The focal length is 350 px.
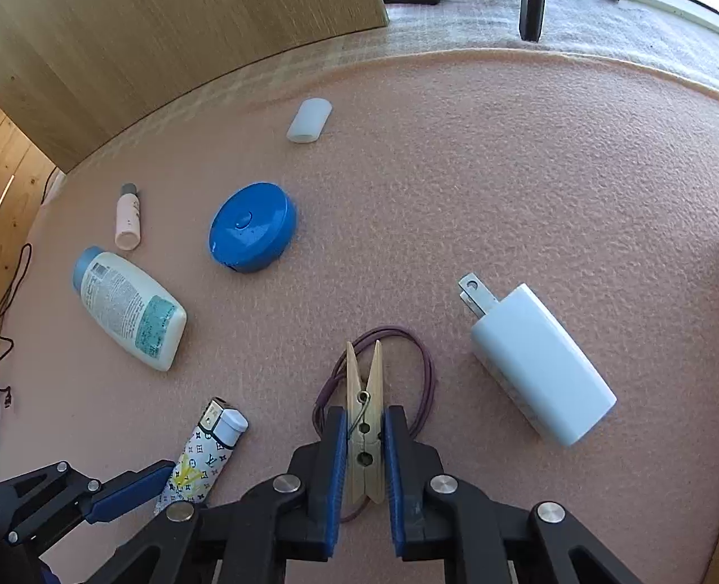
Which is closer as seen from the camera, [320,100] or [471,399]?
[471,399]

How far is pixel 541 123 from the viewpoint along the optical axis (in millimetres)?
155

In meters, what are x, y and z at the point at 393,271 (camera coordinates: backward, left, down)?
(-0.151, -0.015, -0.009)

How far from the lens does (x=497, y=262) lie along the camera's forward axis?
0.138 meters

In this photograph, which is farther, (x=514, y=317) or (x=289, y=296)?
(x=289, y=296)

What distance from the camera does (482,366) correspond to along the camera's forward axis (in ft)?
0.411

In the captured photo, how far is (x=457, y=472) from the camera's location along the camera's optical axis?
0.114 metres

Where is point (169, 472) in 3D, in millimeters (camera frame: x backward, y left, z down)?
(-139, 97, 88)

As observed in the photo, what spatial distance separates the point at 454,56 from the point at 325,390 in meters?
0.226

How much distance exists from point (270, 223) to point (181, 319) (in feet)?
0.226

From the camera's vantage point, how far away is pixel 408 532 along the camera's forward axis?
62 millimetres

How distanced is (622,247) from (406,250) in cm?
10.0

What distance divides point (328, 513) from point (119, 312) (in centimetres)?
17.6

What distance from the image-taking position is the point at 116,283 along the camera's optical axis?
0.181 metres

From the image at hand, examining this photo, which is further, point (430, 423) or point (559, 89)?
point (559, 89)

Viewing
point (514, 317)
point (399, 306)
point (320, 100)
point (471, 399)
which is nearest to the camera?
point (514, 317)

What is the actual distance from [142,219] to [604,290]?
1.007 ft

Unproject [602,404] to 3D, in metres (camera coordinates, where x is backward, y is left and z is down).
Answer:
(-0.077, -0.069, 0.030)

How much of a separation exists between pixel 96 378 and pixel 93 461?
0.208 ft

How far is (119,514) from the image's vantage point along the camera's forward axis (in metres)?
0.110

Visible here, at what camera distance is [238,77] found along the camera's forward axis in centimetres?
27.6

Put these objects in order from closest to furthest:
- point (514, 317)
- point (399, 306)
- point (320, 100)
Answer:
point (514, 317) < point (399, 306) < point (320, 100)

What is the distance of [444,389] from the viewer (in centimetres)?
12.7
